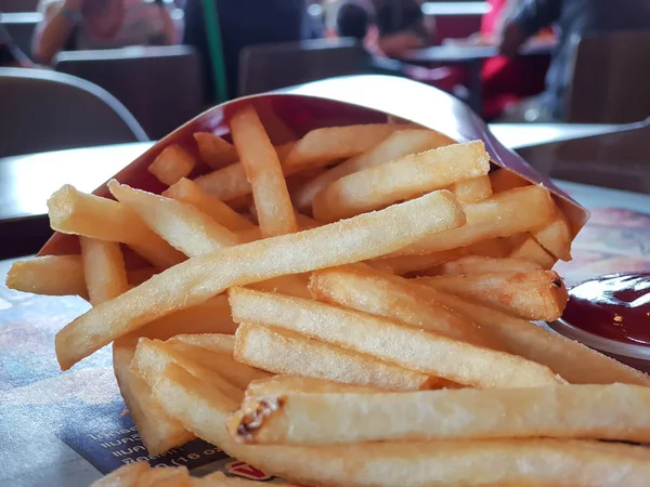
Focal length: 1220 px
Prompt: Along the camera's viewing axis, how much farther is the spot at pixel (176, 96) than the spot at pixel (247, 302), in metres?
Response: approximately 2.28 metres

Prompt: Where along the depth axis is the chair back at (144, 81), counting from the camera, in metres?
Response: approximately 3.34 metres

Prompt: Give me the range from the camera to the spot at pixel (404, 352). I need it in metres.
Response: approximately 1.03 metres

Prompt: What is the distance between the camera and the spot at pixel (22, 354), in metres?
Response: approximately 1.28 metres

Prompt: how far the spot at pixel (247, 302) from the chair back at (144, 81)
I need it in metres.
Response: approximately 2.36 metres

